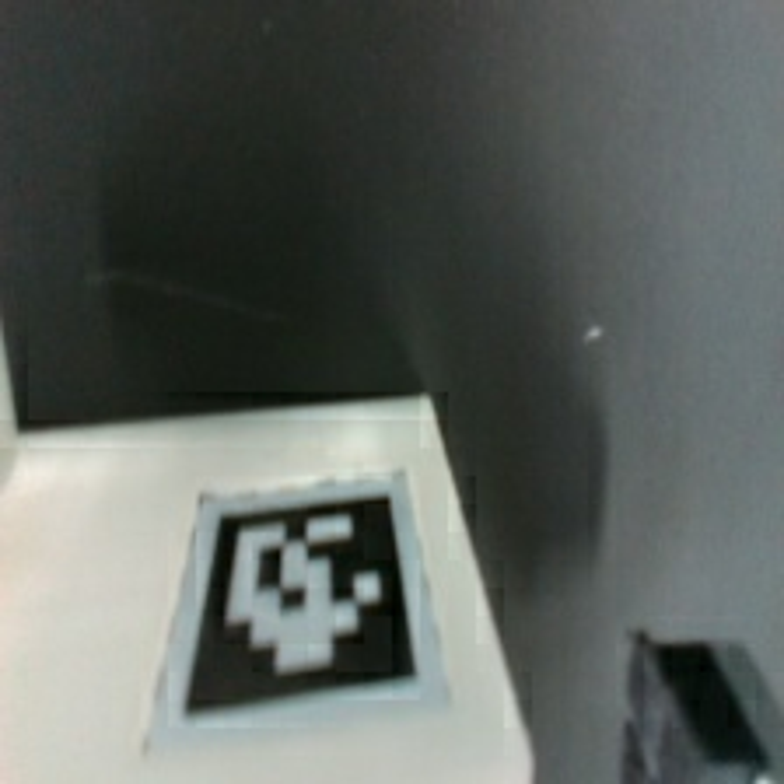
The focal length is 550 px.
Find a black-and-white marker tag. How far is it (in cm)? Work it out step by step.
Position in the image: (313, 603)
Edges: (176, 620), (426, 589)
Size in pixels = √((426 - 176)² + (620 - 589)²) = 252 px
Physical size ≈ 2.6 cm
Depth = focal length · physical size / size in pixels = 550 · 2.6 / 252 = 5.7 cm
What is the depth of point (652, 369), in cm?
9.0
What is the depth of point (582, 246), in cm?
8.4
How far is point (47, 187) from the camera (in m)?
0.07
